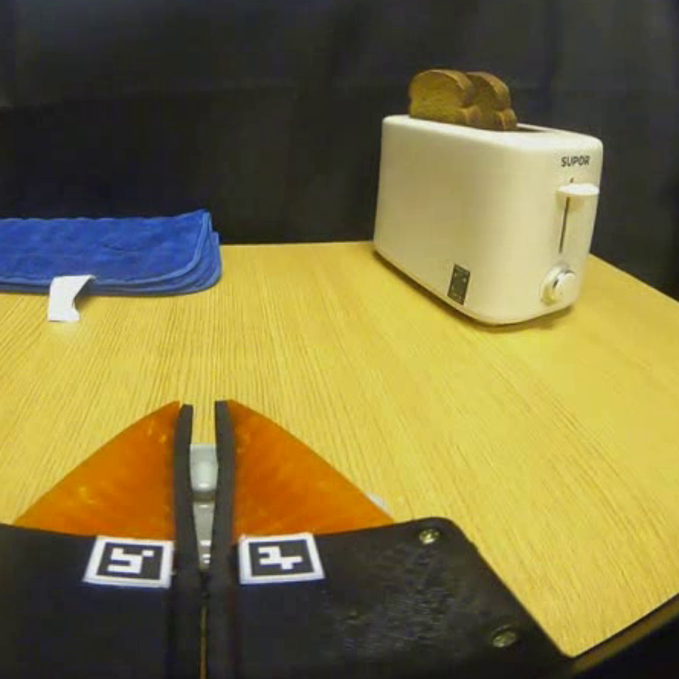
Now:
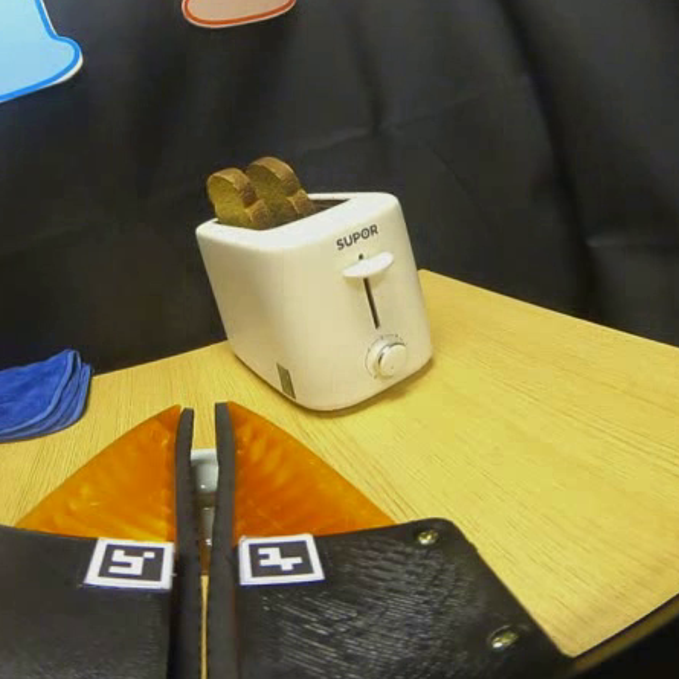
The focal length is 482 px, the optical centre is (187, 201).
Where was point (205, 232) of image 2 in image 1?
[400, 123]
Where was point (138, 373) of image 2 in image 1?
[271, 252]
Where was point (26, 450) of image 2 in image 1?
[155, 309]
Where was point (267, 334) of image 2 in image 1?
[461, 230]
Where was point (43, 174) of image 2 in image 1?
[242, 29]
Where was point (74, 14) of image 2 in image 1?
out of view
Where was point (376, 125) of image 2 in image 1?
[546, 85]
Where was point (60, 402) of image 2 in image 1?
[200, 261]
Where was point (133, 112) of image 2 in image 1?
out of view
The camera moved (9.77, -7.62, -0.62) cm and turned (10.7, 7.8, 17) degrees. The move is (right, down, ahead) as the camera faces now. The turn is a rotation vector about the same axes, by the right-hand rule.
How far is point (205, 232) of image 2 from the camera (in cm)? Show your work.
Same point in image 1: (400, 123)
Lens distortion: too large to triangulate
Depth by eye ≈ 42.8 cm
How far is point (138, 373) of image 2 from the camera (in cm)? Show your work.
Same point in image 1: (271, 252)
Lens distortion: too large to triangulate
Depth by eye ≈ 47.2 cm
